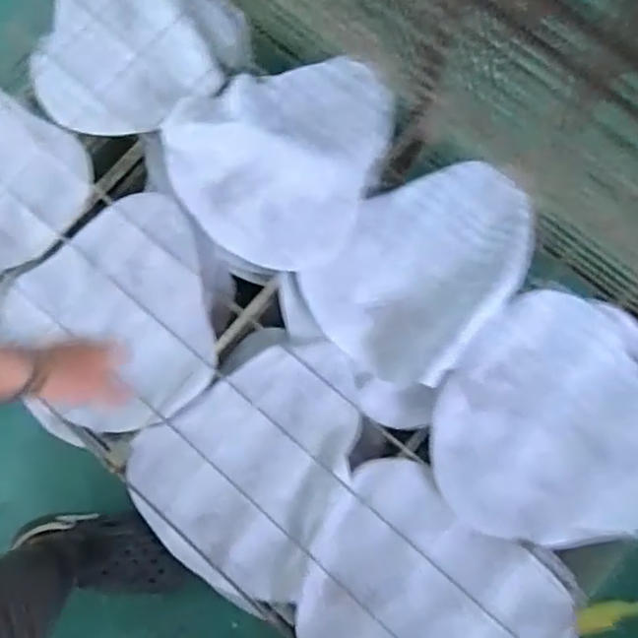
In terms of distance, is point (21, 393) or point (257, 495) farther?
point (257, 495)

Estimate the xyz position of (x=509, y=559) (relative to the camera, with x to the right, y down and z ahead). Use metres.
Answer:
(0.252, 0.318, 0.845)

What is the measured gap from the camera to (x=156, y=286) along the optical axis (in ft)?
3.085

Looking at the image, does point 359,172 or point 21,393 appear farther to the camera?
point 359,172

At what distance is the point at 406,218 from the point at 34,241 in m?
0.558

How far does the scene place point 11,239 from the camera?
96.3cm

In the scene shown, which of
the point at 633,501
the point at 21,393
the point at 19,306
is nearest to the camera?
the point at 21,393

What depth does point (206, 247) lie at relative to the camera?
3.244 feet

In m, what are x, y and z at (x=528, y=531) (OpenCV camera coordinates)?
(0.279, 0.283, 0.854)

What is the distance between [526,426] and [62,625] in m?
0.817

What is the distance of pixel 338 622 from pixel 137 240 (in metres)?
0.608

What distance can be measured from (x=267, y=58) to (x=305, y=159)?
0.233m

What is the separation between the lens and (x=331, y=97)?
0.973 meters

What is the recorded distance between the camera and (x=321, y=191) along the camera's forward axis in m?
0.944

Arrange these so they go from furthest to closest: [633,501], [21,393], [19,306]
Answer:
1. [19,306]
2. [633,501]
3. [21,393]

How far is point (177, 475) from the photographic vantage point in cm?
88.2

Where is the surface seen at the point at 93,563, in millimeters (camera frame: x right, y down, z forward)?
(-349, 378, 988)

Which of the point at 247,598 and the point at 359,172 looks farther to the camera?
the point at 359,172

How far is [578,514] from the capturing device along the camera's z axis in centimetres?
85.2

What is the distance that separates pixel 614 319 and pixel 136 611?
885 millimetres

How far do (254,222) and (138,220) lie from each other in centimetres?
18.7

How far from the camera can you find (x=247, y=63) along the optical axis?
3.467ft

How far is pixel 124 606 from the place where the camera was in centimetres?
106.7
